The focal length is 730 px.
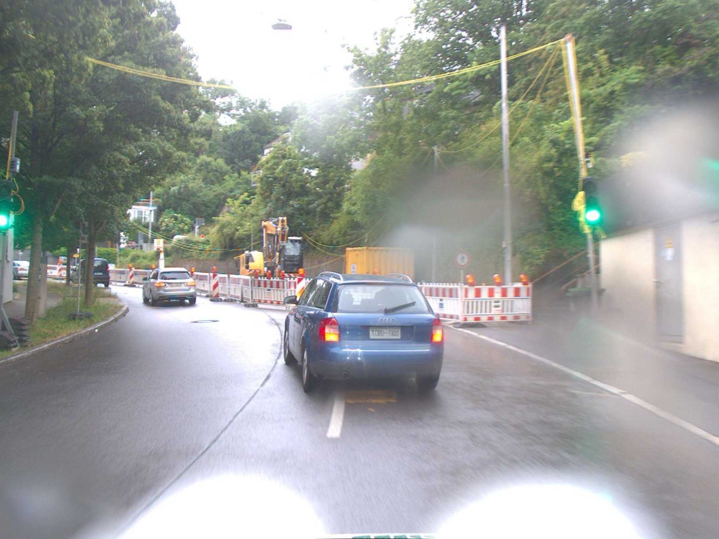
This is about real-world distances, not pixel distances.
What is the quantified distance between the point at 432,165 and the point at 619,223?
15955 mm

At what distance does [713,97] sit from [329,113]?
2706 centimetres

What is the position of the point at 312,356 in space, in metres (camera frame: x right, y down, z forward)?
(-0.56, 1.00, 8.73)

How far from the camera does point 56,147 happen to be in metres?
17.3

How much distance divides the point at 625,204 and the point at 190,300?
19.4 meters

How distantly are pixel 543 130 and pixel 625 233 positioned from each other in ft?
38.1

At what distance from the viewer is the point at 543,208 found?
73.4 ft

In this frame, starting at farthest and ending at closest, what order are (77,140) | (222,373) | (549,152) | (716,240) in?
(549,152) > (77,140) > (716,240) > (222,373)

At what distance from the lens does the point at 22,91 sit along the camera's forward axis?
1271 centimetres

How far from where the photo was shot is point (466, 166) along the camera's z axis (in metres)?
26.0

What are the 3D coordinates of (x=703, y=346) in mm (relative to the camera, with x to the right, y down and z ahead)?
(5651, 1200, 11839)

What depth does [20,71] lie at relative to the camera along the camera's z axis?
41.9 ft

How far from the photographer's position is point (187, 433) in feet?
22.5

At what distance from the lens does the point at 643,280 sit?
46.0 ft

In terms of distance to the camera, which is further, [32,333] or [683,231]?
[32,333]

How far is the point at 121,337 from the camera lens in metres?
16.8

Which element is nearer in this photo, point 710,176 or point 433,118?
point 710,176

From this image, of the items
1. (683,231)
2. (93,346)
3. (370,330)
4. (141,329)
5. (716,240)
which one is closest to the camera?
(370,330)

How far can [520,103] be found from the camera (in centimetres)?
2577

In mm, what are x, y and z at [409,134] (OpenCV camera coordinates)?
(2728, -7005, 39395)

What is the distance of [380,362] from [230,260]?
49011 millimetres

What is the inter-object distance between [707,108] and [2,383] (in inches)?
851

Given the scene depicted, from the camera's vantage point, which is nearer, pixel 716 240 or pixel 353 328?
pixel 353 328
